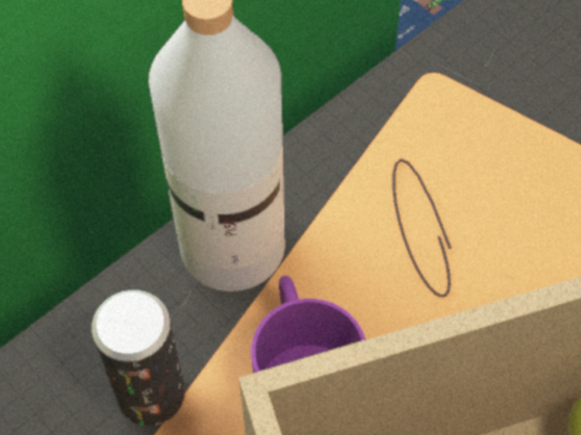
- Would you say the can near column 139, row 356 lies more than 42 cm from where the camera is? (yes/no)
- yes
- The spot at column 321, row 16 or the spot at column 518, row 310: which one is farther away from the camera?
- the spot at column 321, row 16
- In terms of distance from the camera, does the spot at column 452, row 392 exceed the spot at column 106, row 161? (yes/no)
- no
